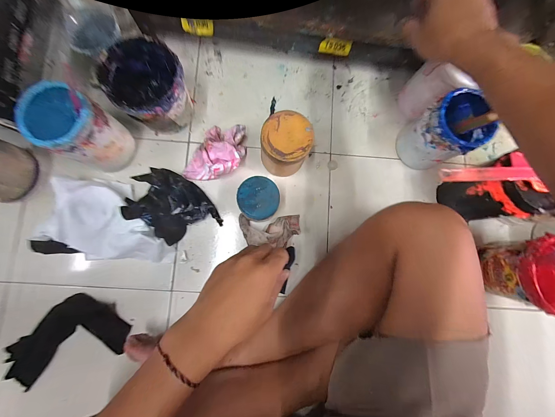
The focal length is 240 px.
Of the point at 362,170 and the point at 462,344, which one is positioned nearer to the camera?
the point at 462,344

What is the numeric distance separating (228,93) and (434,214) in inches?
17.93

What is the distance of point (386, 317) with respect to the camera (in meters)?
0.333

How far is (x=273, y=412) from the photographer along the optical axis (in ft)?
1.158

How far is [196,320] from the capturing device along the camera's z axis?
0.216 metres

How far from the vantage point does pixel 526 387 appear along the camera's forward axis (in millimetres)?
490

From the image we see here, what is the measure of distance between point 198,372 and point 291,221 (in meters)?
0.304

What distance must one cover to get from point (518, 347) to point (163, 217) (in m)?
0.766

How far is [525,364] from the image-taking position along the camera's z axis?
0.493 m

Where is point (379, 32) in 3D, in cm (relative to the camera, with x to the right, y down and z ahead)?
(19.9, -34.2, 46.6)

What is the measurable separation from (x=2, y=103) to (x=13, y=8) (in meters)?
0.152

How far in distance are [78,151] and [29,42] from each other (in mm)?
195

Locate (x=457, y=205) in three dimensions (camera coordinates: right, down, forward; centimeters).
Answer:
(36.5, -0.6, 48.6)

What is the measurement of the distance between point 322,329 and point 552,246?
380mm

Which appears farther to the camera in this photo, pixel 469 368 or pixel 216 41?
pixel 216 41

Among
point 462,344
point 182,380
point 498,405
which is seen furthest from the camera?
point 498,405

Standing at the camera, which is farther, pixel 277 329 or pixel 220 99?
pixel 220 99

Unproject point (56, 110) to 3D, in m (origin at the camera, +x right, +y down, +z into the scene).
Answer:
(-0.358, -0.159, 0.389)

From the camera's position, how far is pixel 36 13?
39.3 centimetres

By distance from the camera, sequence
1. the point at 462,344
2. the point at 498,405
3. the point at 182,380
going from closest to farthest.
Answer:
the point at 182,380 < the point at 462,344 < the point at 498,405

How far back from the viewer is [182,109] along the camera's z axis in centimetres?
44.7

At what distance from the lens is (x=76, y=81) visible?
0.475 meters

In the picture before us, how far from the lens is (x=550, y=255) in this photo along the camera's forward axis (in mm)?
369
